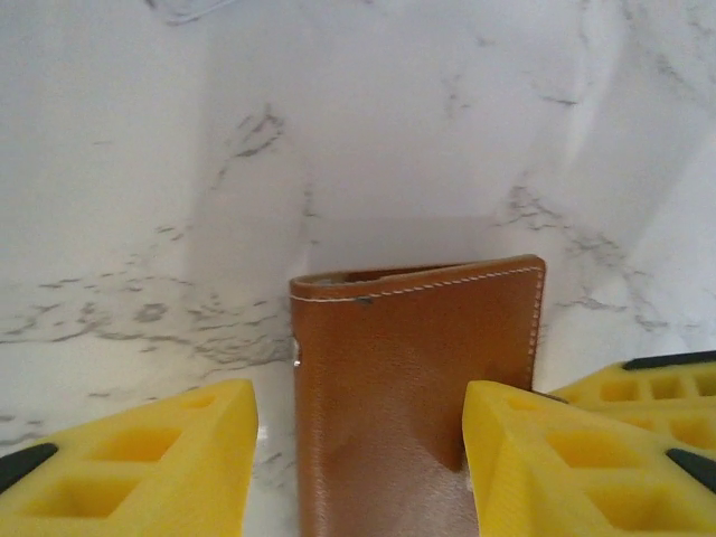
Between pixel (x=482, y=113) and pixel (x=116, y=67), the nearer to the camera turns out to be pixel (x=116, y=67).
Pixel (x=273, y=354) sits 10.5cm from the camera.
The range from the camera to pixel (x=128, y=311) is 8.8cm.
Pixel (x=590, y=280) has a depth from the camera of 16.6cm.
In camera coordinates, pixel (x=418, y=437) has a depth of 10.8cm.
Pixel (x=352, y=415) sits 9.7cm from the camera.
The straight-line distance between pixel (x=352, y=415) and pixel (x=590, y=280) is 11.6cm.
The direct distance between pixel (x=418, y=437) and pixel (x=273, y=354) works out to 4.1cm.
